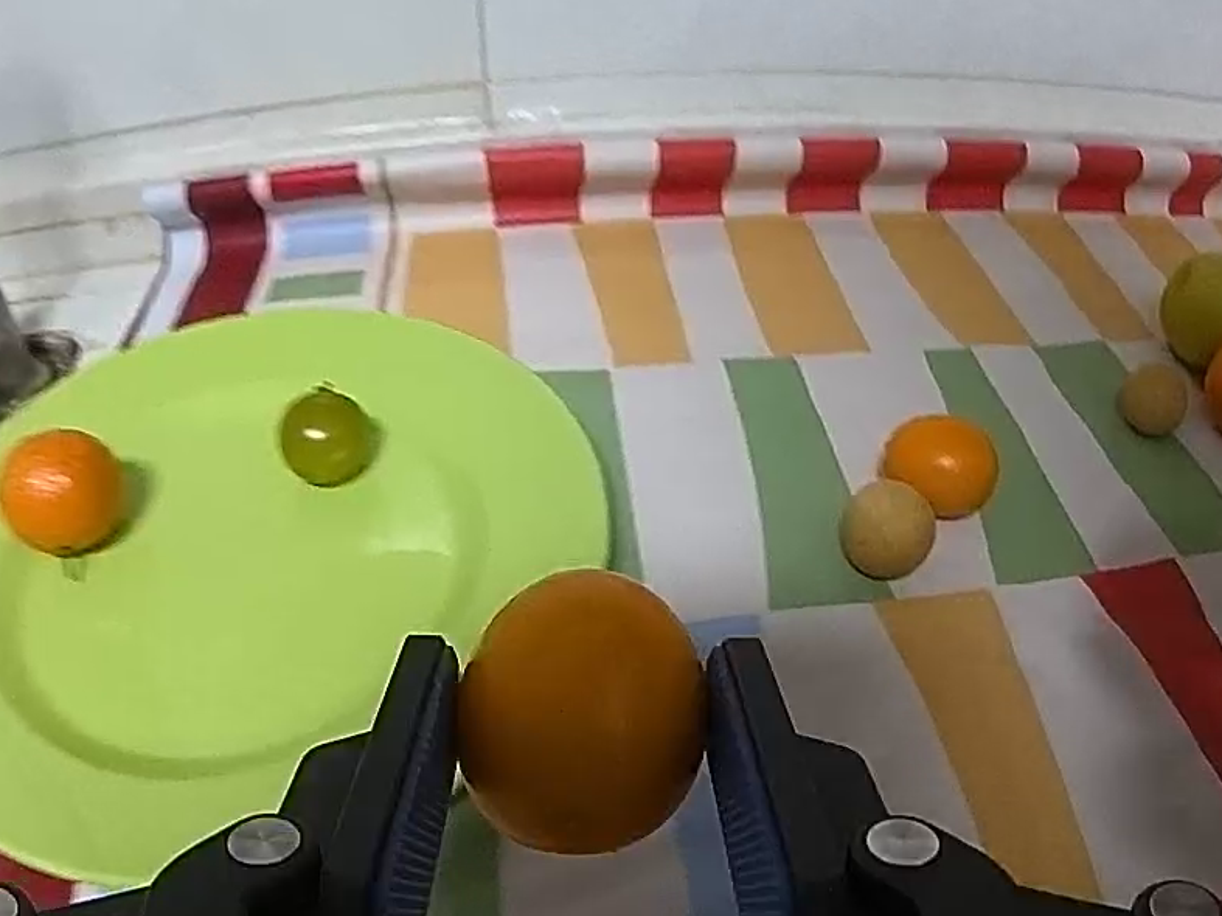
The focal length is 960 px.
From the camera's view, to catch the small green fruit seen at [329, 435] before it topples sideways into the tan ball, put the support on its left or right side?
right
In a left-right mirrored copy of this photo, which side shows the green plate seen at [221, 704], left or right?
right
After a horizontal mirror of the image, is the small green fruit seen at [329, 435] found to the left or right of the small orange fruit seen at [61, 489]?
left
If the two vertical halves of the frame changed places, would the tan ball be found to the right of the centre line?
no
